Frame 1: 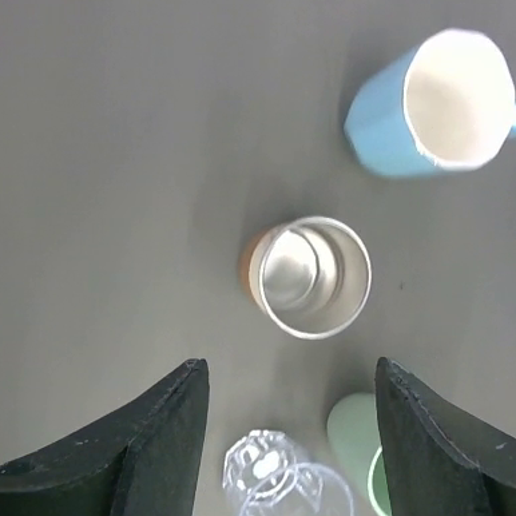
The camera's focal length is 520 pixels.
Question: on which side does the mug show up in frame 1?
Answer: Right.

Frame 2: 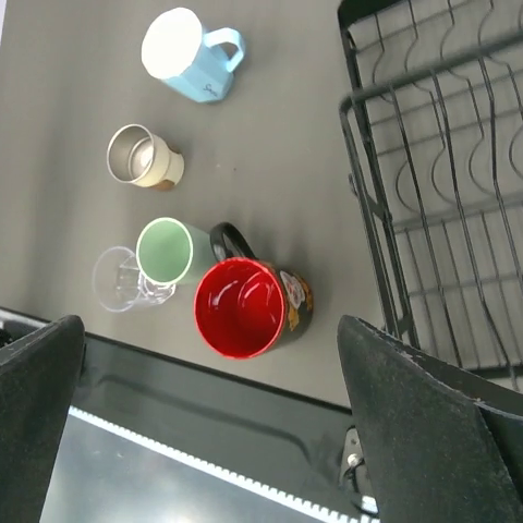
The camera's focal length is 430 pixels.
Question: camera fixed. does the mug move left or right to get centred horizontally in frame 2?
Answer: Right.

